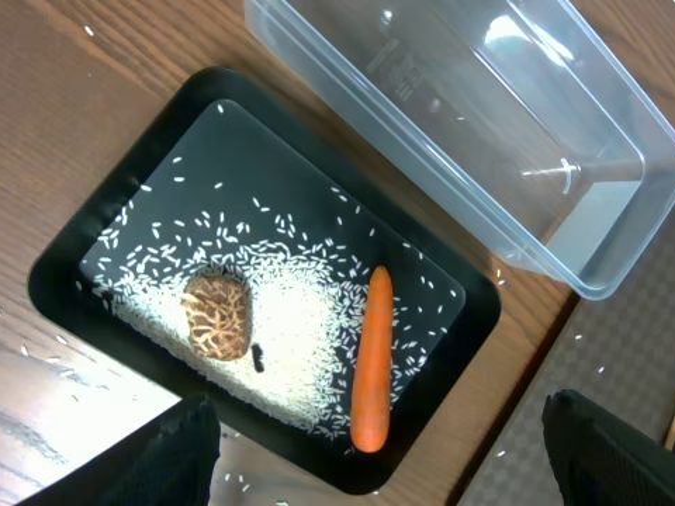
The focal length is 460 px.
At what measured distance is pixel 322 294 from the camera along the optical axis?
35.2 cm

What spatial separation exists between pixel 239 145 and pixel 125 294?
0.422 feet

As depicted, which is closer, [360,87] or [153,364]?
[360,87]

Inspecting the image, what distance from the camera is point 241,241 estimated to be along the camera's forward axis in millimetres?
338

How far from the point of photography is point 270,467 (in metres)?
0.355

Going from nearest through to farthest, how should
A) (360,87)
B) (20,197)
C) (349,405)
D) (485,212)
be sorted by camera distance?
1. (360,87)
2. (485,212)
3. (20,197)
4. (349,405)

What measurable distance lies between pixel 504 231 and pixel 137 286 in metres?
0.252

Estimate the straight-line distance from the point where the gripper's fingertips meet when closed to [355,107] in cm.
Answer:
24.1

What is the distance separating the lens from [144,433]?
0.076 m

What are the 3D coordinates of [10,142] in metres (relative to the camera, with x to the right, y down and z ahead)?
(-0.207, -0.070, 0.311)

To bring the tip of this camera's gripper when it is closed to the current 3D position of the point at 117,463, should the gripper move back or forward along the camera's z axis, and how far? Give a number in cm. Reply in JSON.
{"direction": "back", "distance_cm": 2.7}

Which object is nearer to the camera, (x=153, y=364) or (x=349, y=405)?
(x=153, y=364)

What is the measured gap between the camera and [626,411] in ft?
1.361

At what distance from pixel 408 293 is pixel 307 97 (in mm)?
169

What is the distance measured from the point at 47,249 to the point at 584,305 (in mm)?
416

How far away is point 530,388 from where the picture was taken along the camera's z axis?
38.6 cm

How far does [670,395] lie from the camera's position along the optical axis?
16.70 inches

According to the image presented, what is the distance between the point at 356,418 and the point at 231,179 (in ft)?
0.650

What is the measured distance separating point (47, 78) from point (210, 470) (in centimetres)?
31.1

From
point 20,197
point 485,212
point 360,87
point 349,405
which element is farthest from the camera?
point 349,405

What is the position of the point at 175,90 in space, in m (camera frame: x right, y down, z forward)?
(-0.111, -0.112, 0.325)

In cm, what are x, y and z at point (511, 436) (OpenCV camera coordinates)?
(15.5, 16.4, 39.2)

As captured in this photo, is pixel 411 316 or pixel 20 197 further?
pixel 411 316

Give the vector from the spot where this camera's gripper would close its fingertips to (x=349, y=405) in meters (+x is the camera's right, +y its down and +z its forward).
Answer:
(0.002, 0.087, 0.268)

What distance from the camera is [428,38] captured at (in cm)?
35.3

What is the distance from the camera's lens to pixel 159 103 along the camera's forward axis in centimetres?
32.4

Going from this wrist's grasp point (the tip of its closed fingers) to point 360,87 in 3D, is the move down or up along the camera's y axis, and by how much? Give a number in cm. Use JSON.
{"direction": "up", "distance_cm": 12.7}
